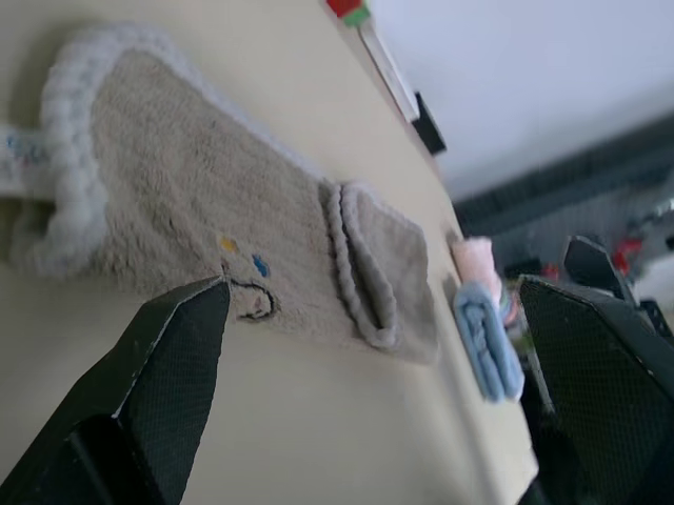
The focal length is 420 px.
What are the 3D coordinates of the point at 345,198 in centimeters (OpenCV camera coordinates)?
(0.6, -3.5, 25.7)

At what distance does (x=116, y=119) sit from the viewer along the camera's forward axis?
0.128 m

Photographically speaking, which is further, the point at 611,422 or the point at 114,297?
the point at 114,297

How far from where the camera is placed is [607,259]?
282 mm

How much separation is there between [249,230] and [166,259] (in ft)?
0.178

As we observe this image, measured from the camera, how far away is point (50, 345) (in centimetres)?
9.4

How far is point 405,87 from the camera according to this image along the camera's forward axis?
2.529ft

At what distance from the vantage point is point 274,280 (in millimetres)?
177

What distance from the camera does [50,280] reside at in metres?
0.098

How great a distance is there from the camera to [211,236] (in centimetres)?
14.8

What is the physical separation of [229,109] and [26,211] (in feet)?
0.387

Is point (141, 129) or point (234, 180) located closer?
point (141, 129)

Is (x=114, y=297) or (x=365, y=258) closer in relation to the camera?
(x=114, y=297)

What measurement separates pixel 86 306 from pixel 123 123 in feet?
0.202

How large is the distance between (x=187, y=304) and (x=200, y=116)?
0.402 feet

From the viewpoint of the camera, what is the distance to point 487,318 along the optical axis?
537mm

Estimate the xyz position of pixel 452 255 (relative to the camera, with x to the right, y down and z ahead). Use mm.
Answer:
(200, 2, 717)

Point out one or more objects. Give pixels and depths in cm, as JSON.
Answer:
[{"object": "towel", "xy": [190, 233], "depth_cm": 13.9}]
